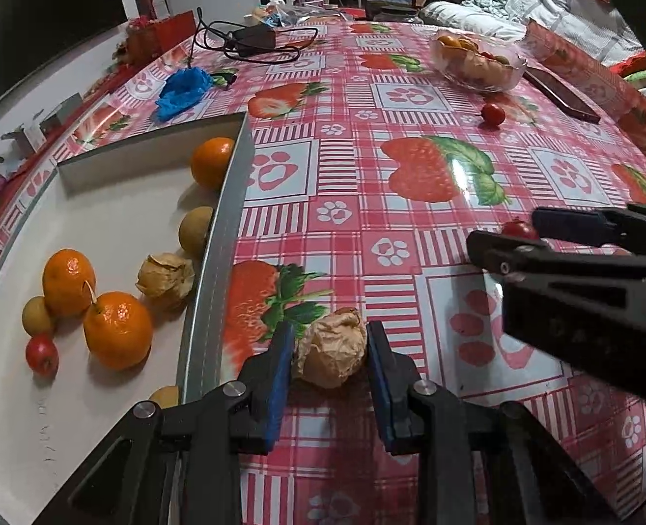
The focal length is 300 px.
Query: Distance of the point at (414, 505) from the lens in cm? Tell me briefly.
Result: About 8.2 centimeters.
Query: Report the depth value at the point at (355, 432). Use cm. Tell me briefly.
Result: Close to 10.3 centimeters.
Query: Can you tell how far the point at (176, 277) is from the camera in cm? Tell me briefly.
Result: Close to 12.6 centimeters.
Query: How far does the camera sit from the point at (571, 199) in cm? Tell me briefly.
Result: It's 16.6 centimeters away.
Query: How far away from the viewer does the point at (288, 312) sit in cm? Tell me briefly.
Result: The point at (288, 312) sits about 13.6 centimeters away.
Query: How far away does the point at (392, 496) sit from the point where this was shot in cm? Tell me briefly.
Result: It's 8.6 centimeters away.
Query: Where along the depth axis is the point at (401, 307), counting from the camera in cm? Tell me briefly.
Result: Somewhere near 13.3 centimeters.
